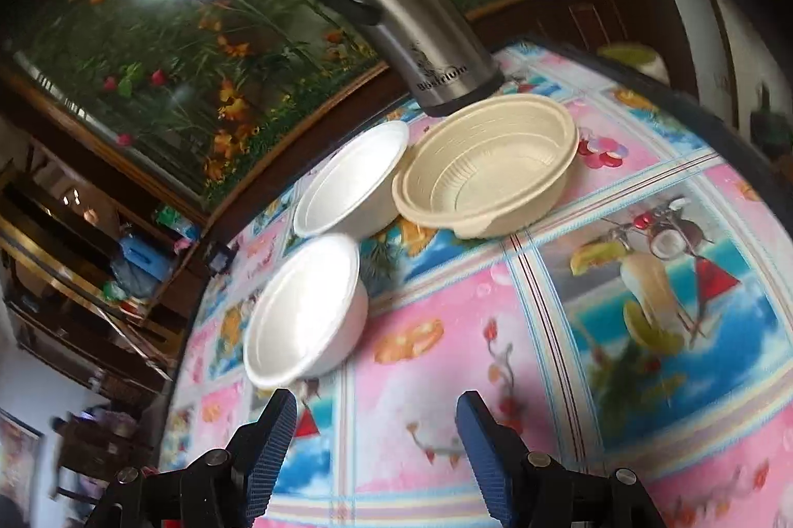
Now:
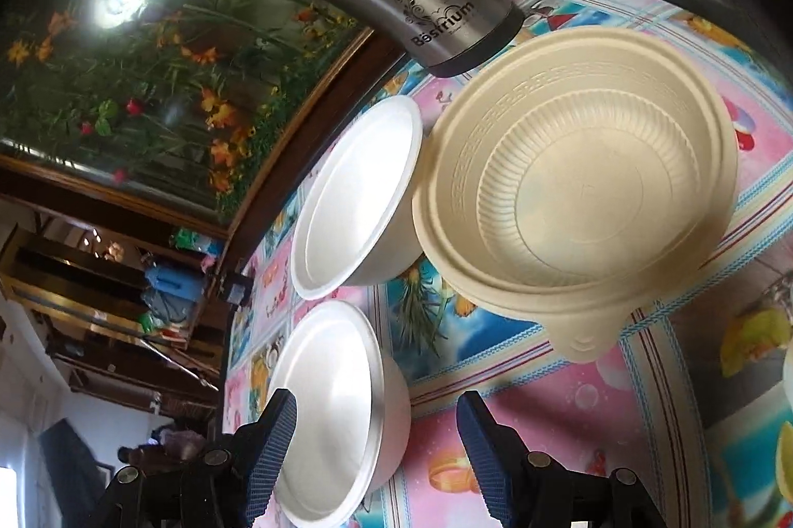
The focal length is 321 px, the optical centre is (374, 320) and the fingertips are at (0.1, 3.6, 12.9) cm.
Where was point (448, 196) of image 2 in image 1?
[414, 184]
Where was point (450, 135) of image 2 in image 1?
[425, 149]
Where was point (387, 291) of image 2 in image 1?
[360, 247]
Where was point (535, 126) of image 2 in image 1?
[483, 151]
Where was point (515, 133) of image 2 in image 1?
[471, 152]
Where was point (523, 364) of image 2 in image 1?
[445, 277]
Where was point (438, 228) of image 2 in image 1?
[406, 196]
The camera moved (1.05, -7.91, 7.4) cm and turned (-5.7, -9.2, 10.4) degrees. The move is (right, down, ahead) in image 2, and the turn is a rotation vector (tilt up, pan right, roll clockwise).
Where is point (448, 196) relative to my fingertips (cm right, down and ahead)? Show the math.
Match in image 1: (414, 184)
Lens distortion: too large to triangulate
Estimated depth ≈ 13.6 cm
Right of the camera ≈ 3.4 cm
Down from the camera ≈ -5.6 cm
Offset = (right, down, depth) - fingertips = (3.4, -5.6, 13.6) - (0.1, 3.6, 12.9) = (3.3, -9.2, 0.7) cm
Between the fingers? no
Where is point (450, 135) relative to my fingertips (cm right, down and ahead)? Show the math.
Match in image 1: (425, 149)
Lens distortion: too large to triangulate
Estimated depth ≈ 13.5 cm
Right of the camera ≈ 3.7 cm
Down from the camera ≈ -9.0 cm
Offset = (right, down, depth) - fingertips = (3.7, -9.0, 13.5) - (0.1, 3.6, 12.9) = (3.6, -12.6, 0.6) cm
Between the fingers? no
